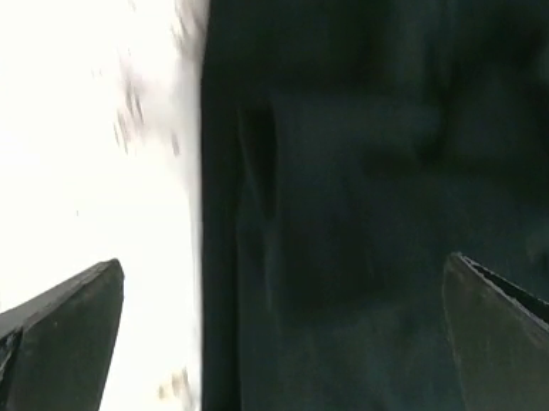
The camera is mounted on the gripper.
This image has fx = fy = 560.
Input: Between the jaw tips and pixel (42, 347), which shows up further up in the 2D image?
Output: the jaw tips
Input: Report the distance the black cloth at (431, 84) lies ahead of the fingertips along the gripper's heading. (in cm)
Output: 8.5
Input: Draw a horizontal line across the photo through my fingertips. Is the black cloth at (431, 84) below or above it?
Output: above
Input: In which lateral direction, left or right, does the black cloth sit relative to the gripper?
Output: right
